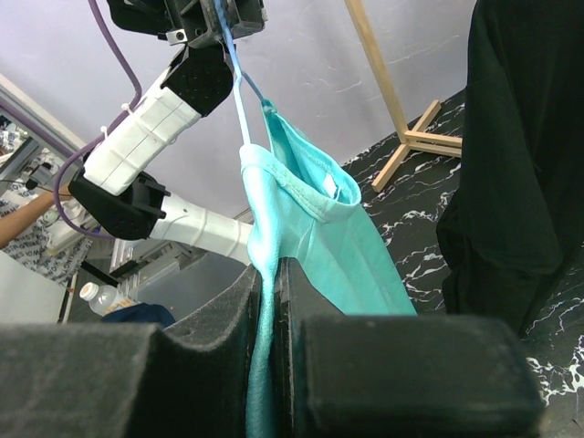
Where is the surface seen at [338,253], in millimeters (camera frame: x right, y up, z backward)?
(23, -16, -183)

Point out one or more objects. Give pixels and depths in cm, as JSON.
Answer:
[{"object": "teal fabric", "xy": [265, 302], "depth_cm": 11.4}]

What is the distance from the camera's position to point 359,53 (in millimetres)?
766

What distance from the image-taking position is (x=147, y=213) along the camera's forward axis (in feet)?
1.685

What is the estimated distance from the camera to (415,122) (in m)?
0.854

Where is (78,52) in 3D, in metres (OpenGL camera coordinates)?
(-0.387, 0.306, -0.640)

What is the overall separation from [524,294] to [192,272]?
729 millimetres

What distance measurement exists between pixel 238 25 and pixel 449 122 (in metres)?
0.658

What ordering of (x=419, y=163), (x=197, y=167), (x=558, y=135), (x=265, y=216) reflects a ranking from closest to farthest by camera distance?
(x=265, y=216) < (x=558, y=135) < (x=419, y=163) < (x=197, y=167)

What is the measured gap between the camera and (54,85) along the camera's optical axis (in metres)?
0.663

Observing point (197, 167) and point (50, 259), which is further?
point (50, 259)

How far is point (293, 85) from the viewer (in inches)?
30.72

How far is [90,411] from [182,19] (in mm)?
321

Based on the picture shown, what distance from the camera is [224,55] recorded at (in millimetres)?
357

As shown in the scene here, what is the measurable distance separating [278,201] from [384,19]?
0.738m

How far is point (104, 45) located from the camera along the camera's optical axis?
25.31 inches

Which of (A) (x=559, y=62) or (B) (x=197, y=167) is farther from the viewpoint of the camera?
(B) (x=197, y=167)

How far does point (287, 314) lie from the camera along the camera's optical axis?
0.092m
